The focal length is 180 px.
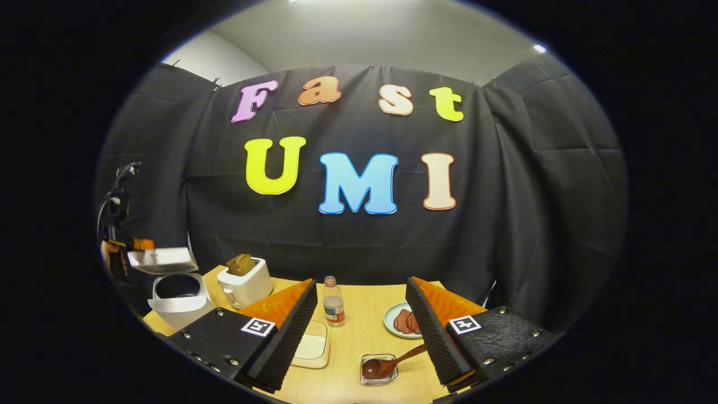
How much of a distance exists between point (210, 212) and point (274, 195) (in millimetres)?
402

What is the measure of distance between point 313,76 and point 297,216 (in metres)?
0.934

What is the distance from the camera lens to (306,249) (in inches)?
32.04

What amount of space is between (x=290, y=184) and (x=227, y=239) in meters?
0.503

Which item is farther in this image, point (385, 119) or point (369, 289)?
point (385, 119)

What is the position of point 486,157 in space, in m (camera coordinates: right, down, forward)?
(0.679, -0.289, 0.772)

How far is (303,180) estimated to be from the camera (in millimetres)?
800

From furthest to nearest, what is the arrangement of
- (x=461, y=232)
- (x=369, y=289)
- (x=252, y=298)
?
(x=461, y=232) > (x=369, y=289) > (x=252, y=298)

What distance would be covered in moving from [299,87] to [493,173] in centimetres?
120.3

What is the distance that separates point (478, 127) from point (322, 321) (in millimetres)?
1291

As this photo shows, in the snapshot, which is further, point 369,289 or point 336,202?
point 336,202

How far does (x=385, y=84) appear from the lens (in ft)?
2.678

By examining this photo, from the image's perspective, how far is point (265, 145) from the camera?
766 millimetres

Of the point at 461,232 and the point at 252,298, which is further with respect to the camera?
the point at 461,232

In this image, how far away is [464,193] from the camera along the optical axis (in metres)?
0.795

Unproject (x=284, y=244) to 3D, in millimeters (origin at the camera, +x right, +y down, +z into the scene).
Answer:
(-368, 216, 809)

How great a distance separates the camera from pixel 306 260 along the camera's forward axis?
2.681ft

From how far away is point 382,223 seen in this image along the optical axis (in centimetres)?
81.2

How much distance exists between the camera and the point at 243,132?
0.732 meters

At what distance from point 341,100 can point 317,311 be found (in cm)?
108.8

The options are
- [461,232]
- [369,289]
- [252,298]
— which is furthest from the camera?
[461,232]

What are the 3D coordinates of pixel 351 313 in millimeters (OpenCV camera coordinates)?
(-29, 434, 534)

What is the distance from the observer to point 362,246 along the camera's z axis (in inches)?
32.08
